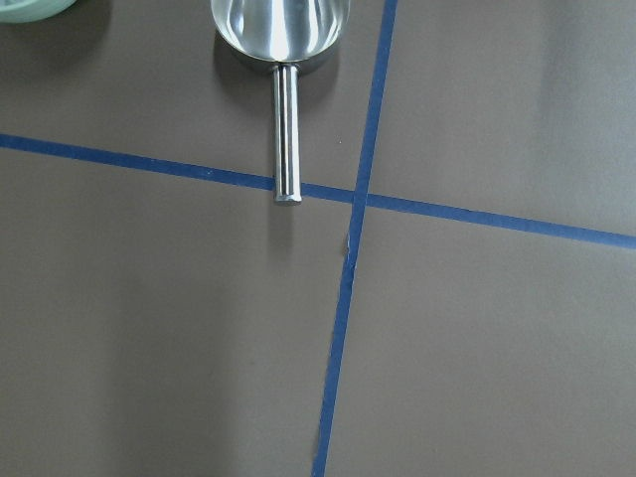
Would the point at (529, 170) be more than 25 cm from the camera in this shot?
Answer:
Yes
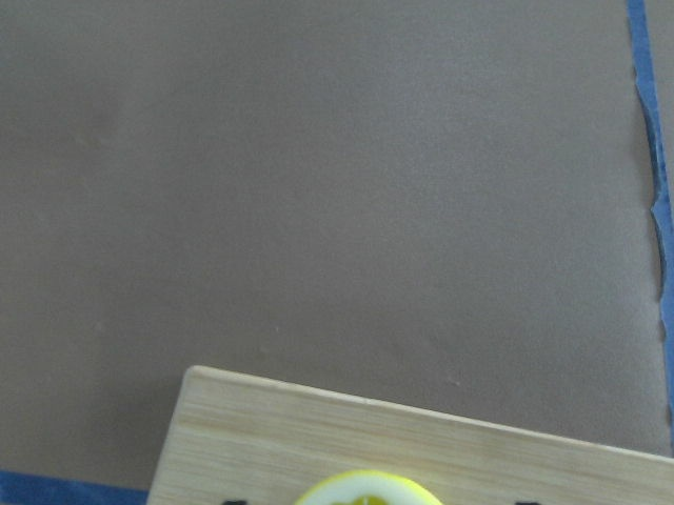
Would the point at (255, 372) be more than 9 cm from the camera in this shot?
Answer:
Yes
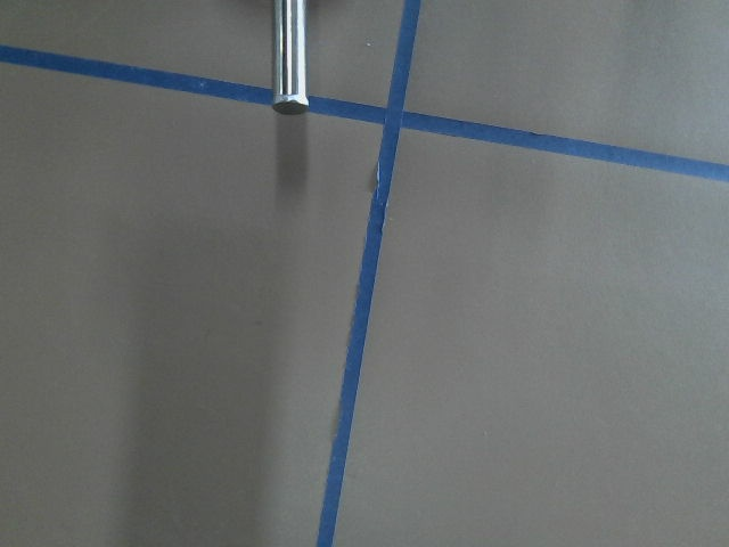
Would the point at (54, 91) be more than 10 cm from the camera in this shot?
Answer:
Yes
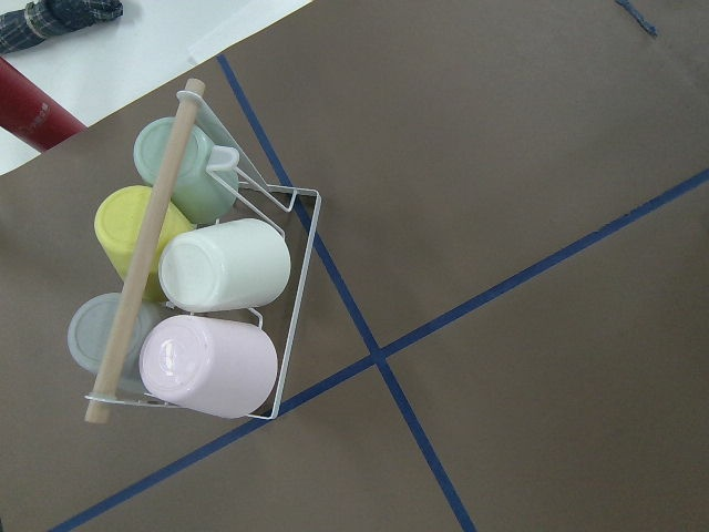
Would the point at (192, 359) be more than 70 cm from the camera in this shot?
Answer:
No
